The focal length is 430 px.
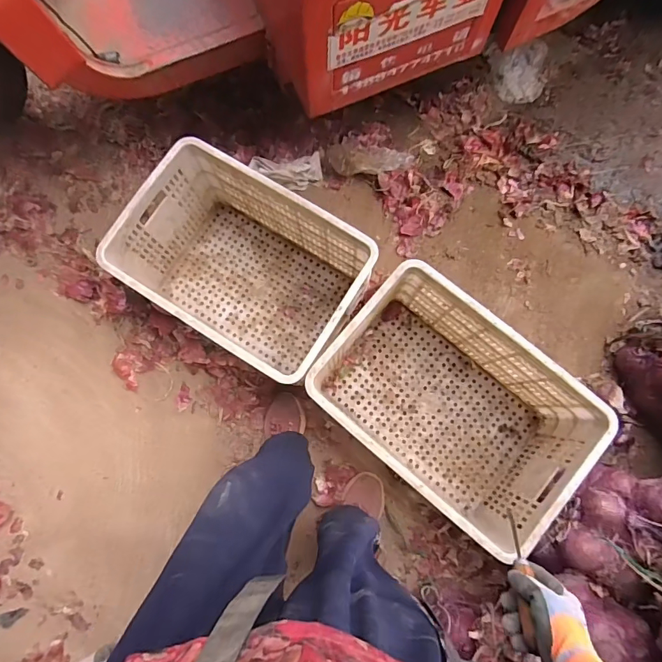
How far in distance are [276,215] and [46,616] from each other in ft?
3.72

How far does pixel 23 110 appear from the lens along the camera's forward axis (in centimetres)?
123.0

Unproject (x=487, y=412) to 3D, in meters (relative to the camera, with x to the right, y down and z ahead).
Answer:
(0.398, 0.208, 1.084)

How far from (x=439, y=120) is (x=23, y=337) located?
1319 mm

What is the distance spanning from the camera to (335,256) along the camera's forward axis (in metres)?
1.07

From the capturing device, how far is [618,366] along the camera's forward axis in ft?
3.47

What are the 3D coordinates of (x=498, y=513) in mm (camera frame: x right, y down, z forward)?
(368, 400, 939)

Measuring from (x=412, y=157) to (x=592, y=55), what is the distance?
637 millimetres

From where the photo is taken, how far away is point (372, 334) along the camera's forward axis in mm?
1121

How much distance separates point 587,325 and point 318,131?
0.90 metres

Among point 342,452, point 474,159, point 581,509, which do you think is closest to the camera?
point 581,509

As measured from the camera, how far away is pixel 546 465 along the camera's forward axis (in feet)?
3.01

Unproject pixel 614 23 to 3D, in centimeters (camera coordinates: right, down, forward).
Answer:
(82.8, -89.7, 124.7)

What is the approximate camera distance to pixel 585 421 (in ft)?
2.92

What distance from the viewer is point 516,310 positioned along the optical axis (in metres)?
1.12

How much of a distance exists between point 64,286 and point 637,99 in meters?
1.71

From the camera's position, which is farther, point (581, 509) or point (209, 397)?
point (209, 397)

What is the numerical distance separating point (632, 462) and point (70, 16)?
166.2cm

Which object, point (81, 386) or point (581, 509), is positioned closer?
point (581, 509)

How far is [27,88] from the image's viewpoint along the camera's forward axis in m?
1.21

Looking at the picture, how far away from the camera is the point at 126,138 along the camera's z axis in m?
1.21

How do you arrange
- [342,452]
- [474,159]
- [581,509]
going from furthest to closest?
[474,159] → [342,452] → [581,509]
